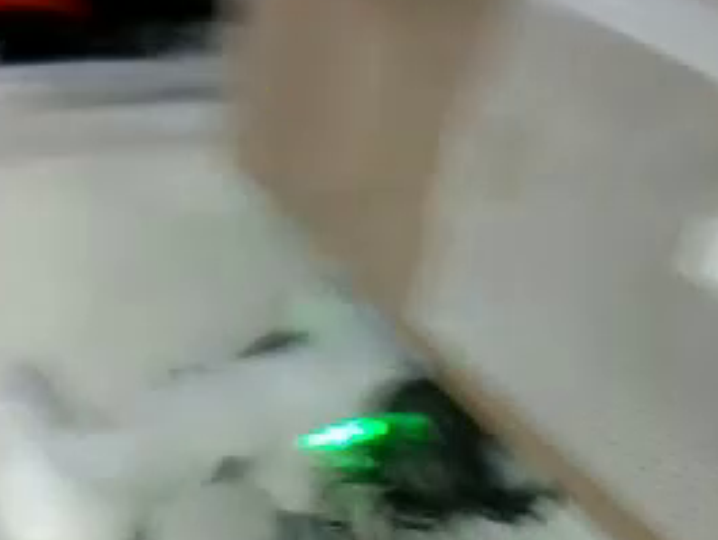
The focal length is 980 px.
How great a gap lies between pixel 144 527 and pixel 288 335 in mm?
313

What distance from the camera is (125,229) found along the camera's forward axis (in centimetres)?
201.2

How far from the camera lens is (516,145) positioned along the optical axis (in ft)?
1.820

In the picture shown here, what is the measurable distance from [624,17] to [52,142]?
64.51 inches

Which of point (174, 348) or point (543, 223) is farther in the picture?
point (174, 348)

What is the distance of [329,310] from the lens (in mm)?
1080

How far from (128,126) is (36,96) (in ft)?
0.837

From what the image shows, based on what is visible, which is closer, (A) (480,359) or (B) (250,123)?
(A) (480,359)

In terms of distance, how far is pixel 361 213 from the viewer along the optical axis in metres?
0.767

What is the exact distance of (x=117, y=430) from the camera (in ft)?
2.802

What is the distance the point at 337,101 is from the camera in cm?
78.4

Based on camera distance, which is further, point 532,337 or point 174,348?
point 174,348

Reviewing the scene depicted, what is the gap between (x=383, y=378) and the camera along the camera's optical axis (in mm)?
983

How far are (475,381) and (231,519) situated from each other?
1.087 meters

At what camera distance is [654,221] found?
0.531 metres

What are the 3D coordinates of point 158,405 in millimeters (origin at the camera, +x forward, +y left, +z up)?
(898, 188, -123)

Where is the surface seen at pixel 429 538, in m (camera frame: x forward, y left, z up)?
(0.933, -0.067, -0.261)

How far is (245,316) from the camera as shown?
230.6 centimetres

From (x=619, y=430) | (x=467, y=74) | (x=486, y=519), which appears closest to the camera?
(x=619, y=430)

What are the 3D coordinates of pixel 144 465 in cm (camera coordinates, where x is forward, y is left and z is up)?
(84.2, 19.0, -16.9)

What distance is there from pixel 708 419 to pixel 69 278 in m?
1.679

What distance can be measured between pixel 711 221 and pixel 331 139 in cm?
36.9

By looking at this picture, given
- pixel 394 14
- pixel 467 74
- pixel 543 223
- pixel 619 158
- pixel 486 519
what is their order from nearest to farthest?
pixel 619 158, pixel 543 223, pixel 467 74, pixel 394 14, pixel 486 519
